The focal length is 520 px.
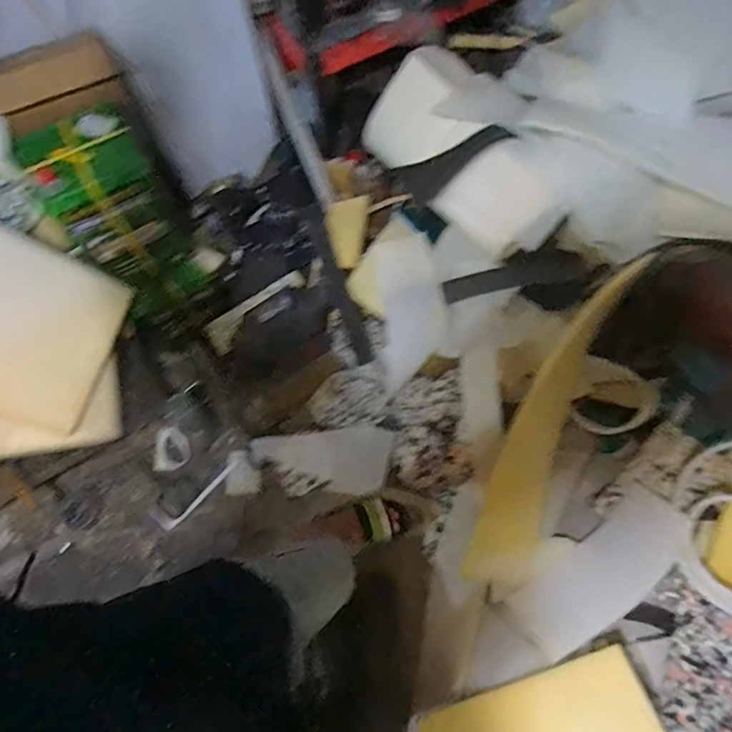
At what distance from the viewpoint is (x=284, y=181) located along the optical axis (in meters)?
1.525

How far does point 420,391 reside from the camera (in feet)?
4.706

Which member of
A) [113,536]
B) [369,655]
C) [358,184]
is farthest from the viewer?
[358,184]

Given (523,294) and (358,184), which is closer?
(523,294)

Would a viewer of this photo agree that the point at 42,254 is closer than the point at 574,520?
Yes

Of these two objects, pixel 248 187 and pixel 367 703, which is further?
pixel 248 187

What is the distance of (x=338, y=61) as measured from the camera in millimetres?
1348

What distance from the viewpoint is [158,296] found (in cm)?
145.9

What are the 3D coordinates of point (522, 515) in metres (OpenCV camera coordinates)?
(0.387, 0.369, 1.274)

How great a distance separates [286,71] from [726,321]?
128.5cm

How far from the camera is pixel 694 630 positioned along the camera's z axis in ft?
3.703

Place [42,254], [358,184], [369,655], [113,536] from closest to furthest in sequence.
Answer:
[42,254]
[369,655]
[113,536]
[358,184]

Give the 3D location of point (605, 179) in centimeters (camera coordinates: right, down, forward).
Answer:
(56.1, -43.7, 121.3)

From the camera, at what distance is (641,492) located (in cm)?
124.2

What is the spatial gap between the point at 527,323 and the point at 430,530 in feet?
1.871

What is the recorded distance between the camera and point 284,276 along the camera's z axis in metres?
1.579

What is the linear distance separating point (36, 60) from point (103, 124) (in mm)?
182

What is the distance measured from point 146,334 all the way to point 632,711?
4.862 feet

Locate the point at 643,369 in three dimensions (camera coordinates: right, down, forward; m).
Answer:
(0.672, 0.008, 1.251)

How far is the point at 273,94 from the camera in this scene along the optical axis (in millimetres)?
1501

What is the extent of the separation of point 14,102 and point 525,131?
1.197m

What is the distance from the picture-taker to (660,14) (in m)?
1.160

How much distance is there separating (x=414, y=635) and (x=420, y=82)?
1.378 metres
